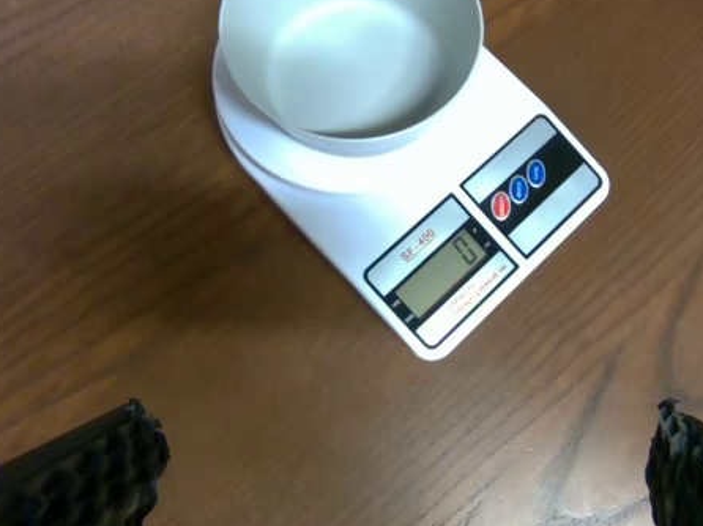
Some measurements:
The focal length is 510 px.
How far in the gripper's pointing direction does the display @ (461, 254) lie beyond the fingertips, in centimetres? 18.0 centimetres.
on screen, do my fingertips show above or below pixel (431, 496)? Above.
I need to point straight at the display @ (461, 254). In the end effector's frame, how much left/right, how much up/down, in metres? Right: 0.027 metres, then down: 0.047 metres.
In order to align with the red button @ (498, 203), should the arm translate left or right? Right.
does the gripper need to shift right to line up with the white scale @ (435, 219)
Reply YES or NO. YES.
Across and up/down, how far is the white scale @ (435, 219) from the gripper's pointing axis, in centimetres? Right: 1.3 centimetres, then down: 3.0 centimetres.
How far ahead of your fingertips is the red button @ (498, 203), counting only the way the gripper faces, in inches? 7.8 inches.
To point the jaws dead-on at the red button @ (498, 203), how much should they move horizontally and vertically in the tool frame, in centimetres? Right: 4.9 centimetres, then down: 2.5 centimetres.
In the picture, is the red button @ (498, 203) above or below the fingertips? Above.
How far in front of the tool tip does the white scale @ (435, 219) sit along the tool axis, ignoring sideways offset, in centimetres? 18.8 centimetres.
